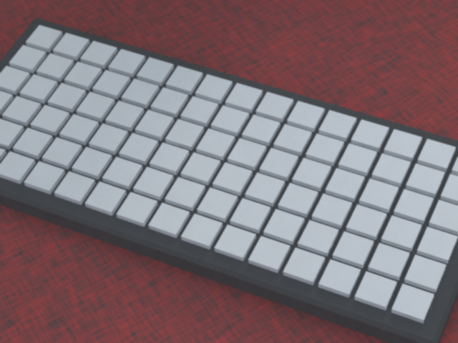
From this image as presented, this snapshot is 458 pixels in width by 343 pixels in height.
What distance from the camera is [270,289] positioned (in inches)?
22.09

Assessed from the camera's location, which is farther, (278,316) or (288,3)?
(288,3)

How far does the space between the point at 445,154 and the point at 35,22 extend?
266mm

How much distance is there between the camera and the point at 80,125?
24.92 inches

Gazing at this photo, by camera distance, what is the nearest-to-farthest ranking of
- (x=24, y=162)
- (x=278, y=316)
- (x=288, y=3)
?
(x=278, y=316) < (x=24, y=162) < (x=288, y=3)

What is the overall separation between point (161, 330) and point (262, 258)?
6.2 centimetres

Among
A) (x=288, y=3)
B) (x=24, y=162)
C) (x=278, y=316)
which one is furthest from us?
(x=288, y=3)

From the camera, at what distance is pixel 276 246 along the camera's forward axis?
0.572 metres

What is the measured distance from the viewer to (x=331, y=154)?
0.609m

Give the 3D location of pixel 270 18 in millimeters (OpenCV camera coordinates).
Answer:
(26, -96, 706)

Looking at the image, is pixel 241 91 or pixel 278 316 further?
pixel 241 91

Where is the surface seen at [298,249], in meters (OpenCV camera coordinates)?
(0.035, 0.040, 0.570)

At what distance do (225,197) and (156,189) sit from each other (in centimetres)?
3.7

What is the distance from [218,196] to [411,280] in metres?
0.111

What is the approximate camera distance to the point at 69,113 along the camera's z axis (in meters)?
0.640

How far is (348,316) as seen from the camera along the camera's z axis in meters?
0.548

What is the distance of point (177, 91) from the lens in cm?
65.0

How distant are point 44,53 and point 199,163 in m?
0.131

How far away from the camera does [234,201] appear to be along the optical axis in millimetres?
592

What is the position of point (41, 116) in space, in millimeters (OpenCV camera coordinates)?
(-106, -31, 639)

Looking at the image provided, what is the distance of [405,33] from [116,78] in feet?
0.591

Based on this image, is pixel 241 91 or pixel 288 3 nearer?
pixel 241 91

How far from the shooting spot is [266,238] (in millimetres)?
575
